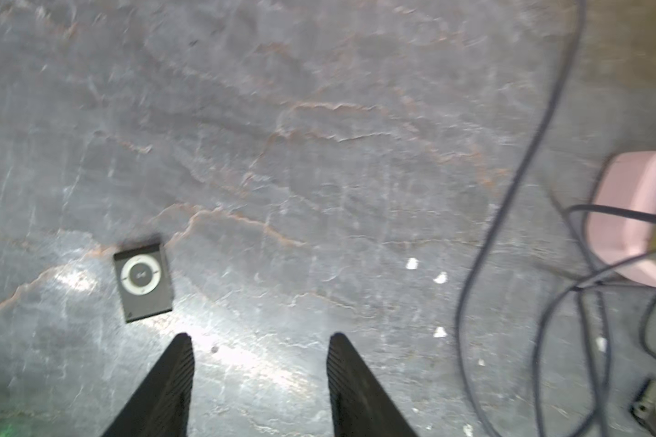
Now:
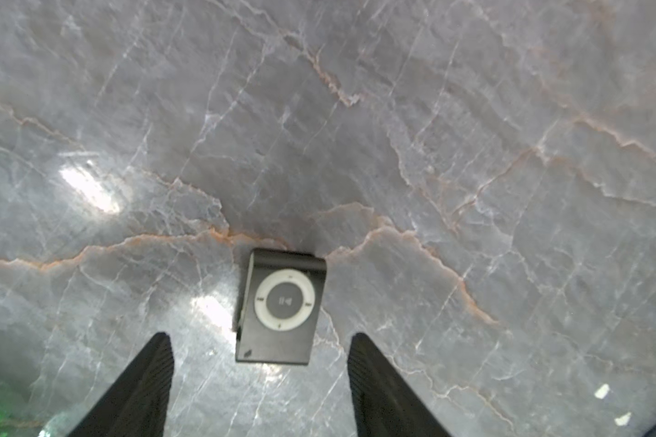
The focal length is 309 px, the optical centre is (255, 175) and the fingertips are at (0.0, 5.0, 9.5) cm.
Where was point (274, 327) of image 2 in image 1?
[139, 292]
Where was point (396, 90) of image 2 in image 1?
[171, 134]
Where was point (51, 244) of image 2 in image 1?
out of view
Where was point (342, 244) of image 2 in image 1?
[176, 231]
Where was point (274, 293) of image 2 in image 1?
[132, 272]
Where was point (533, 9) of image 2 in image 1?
[236, 61]
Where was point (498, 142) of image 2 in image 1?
[250, 138]
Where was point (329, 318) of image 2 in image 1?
[187, 279]
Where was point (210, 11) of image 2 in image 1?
[47, 136]
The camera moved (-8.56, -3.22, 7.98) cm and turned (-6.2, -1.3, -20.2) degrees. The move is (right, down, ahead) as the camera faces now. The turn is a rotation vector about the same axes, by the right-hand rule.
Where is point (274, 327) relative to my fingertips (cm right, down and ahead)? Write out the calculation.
Same point in image 1: (139, 292)
Lens distortion: small
Corrected for the turn = (139, 292) rotated by (6.2, 1.3, 20.2) degrees = (123, 211)
Disparity in x = 123 − 274 = -151 px
Pixels from centre = 123 − 255 = -132 px
Depth = (focal length × move right − pixels from centre × move ahead) / disparity = (309 × (-8.56) − (-132) × 7.98) / (-151) = (-2645.04 − (-1053.36)) / (-151) = -1591.68 / (-151) = 10.5 cm
Right of the camera ≈ 0.6 cm
Down from the camera ≈ 4.9 cm
From the fingertips = (right, down, depth) − fingertips = (0.6, 4.9, 10.5) − (0.0, 5.0, 9.5) = (0.6, -0.1, 1.0) cm
Would closing now pinch that exact spot? maybe
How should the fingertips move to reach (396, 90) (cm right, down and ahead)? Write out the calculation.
Same point in image 1: (171, 134)
Lens distortion: small
Corrected for the turn = (171, 134) rotated by (6.2, 1.3, 20.2) degrees = (202, 74)
Disparity in x = 202 − 396 = -194 px
Pixels from centre = 202 − 255 = -53 px
Depth = (focal length × move right − pixels from centre × move ahead) / disparity = (309 × (-8.56) − (-53) × 7.98) / (-194) = (-2645.04 − (-422.94)) / (-194) = -2222.1 / (-194) = 11.5 cm
Right of the camera ≈ 5.2 cm
Down from the camera ≈ -3.0 cm
From the fingertips = (right, down, depth) − fingertips = (5.2, -3.0, 11.5) − (0.0, 5.0, 9.5) = (5.2, -8.0, 2.0) cm
Would closing now pinch that exact spot? no
